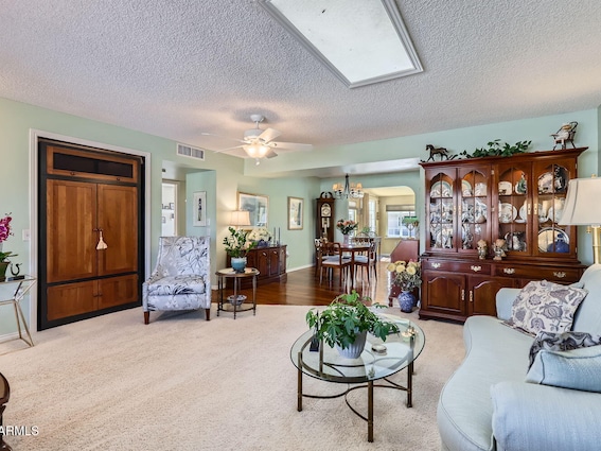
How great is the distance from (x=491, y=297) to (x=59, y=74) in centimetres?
487

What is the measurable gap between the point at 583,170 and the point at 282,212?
5458 millimetres

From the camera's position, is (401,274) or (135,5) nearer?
(135,5)

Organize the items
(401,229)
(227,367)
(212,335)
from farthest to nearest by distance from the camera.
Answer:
1. (401,229)
2. (212,335)
3. (227,367)

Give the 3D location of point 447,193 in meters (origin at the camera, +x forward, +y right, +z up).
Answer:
(4.13, 1.96, 0.42)

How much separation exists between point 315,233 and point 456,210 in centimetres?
501

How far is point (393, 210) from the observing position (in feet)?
38.2

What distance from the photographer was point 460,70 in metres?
2.61

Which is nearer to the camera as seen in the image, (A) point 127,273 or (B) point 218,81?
(B) point 218,81

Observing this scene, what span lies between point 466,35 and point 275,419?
2.82 meters

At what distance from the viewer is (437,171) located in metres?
4.09

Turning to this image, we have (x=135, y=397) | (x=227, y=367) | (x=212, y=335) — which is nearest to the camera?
(x=135, y=397)

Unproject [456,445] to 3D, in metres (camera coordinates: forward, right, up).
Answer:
(1.20, 0.60, -0.85)

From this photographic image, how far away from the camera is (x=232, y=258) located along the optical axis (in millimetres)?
4423

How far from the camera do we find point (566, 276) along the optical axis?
10.7 feet

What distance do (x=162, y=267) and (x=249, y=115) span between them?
7.71 feet

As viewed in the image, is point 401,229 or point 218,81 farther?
point 401,229

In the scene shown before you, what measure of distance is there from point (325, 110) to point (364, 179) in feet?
15.7

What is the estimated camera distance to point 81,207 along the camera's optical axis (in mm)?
3939

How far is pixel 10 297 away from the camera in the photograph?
3.36m

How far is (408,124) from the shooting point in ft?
13.4

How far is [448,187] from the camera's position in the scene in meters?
4.13

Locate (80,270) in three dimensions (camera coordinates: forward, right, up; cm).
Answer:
(395, -276, -56)
